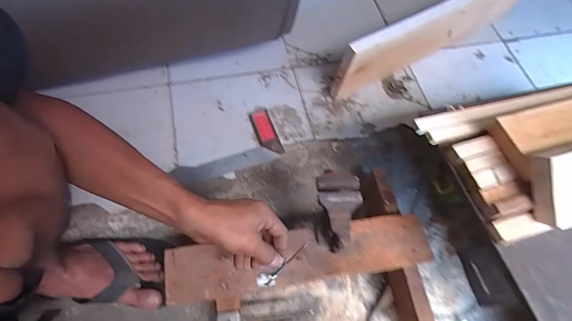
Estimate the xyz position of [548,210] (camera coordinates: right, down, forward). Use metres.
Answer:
(0.307, 0.058, 0.393)

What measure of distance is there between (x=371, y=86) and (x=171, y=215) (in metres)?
0.595

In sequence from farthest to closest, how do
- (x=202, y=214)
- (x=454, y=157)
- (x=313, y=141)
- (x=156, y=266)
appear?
(x=313, y=141), (x=156, y=266), (x=454, y=157), (x=202, y=214)

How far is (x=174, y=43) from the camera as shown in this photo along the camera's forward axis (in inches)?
24.16

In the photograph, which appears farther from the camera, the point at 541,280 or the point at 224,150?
the point at 224,150

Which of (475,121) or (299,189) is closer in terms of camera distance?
(475,121)

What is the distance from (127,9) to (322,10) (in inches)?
22.92

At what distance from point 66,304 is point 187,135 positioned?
1.214ft

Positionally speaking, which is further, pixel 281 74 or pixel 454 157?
pixel 281 74

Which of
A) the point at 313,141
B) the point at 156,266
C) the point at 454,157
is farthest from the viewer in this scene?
the point at 313,141

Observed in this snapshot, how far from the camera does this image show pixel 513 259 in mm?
401

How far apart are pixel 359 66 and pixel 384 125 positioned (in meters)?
0.147

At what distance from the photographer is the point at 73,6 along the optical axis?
49.9 centimetres

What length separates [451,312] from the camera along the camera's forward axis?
23.27 inches

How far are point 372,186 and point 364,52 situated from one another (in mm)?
270

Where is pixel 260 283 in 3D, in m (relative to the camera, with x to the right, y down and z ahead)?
(-0.038, 0.182, 0.479)

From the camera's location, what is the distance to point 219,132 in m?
0.701

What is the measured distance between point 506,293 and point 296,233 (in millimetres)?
365

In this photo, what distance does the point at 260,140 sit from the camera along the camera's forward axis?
697 mm

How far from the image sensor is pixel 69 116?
0.347 metres

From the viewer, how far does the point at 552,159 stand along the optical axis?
1.226 ft

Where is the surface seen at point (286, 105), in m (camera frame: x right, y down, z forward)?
(-0.001, -0.127, 0.744)

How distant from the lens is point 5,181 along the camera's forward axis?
0.704 feet
